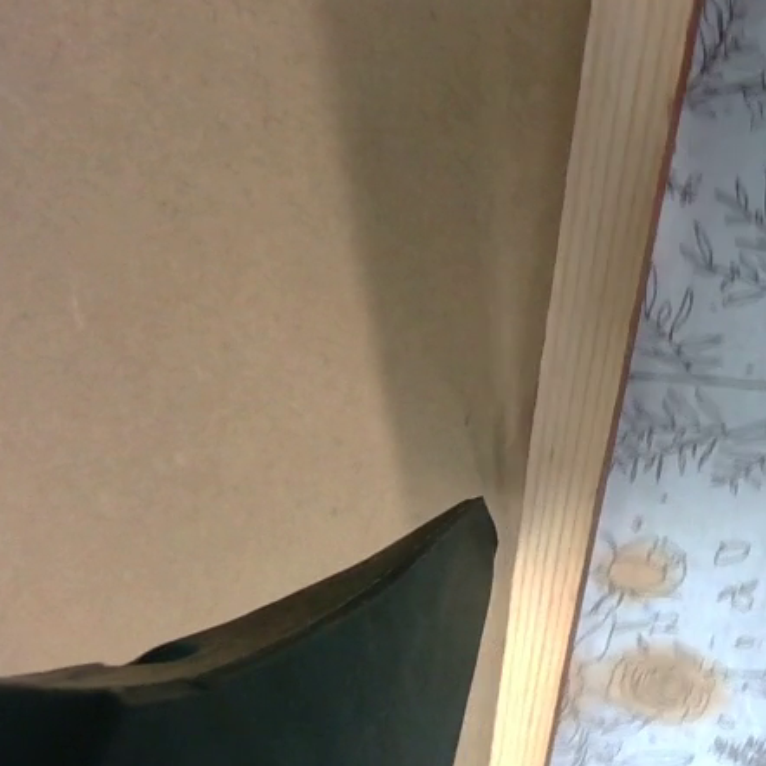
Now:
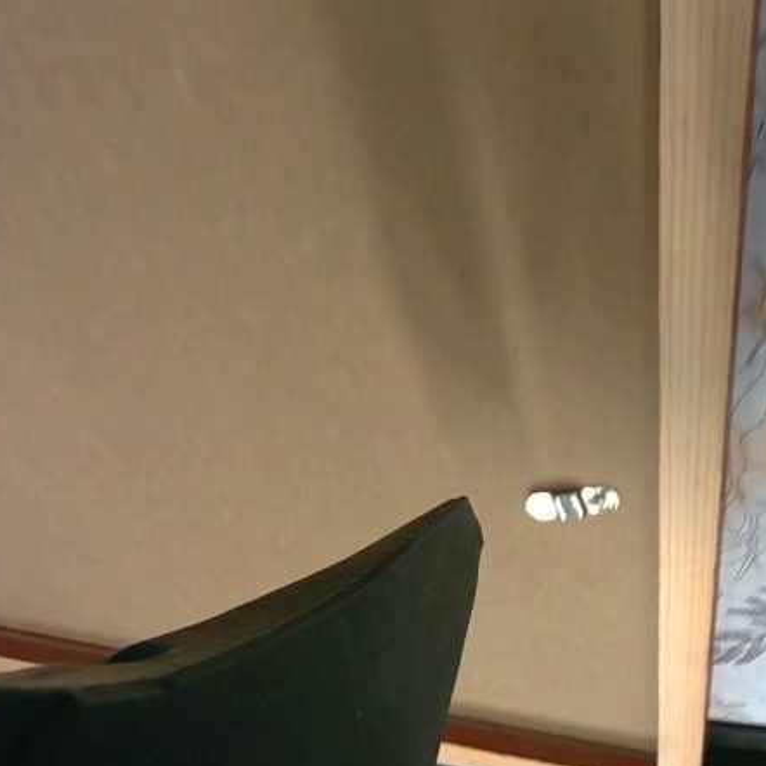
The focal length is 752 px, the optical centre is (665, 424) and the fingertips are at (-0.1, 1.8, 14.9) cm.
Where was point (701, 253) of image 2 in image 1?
[558, 522]
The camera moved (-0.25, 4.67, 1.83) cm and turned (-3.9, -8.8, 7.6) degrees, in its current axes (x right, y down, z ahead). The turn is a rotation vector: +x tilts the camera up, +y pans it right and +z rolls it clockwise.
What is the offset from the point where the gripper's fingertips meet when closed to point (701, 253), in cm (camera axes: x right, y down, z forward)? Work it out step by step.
Same point in image 1: (558, 522)
Lens distortion: small
With the camera's turn undone = (558, 522) rotated by (3.9, 8.8, -7.6) degrees = (685, 475)
Disparity in y = 475 - 253 = 222 px
Pixels from centre = 475 - 424 = 51 px
Depth = (focal length * move down - pixels from centre * move ahead) / disparity = (752 * 4.67 - 51 * 1.83) / 222 = (3511.84 - 93.33) / 222 = 3418.51 / 222 = 15.4 cm
Right of the camera = (x - centre x) * depth / focal length = (701 - 665) * 15.4 / 752 = 0.7 cm
Down from the camera = (y - centre y) * depth / focal length = (253 - 424) * 15.4 / 752 = -3.5 cm
Offset = (right, down, depth) - fingertips = (0.7, -3.5, 15.4) - (-0.1, 1.8, 14.9) = (0.8, -5.3, 0.5) cm
Between the fingers? no
